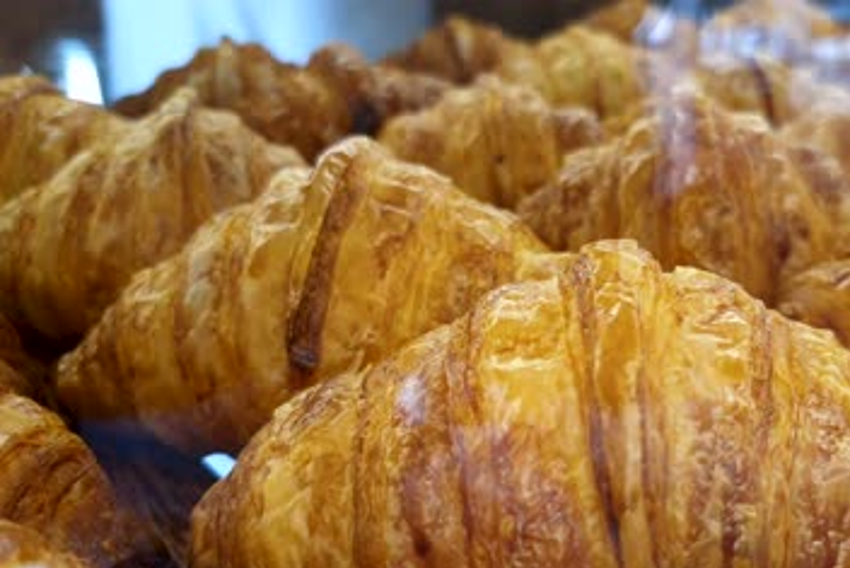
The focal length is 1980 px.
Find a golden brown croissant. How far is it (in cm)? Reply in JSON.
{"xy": [290, 298], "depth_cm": 52.6}
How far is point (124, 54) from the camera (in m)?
0.593
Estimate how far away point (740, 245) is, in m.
0.570
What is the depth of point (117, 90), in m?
0.597
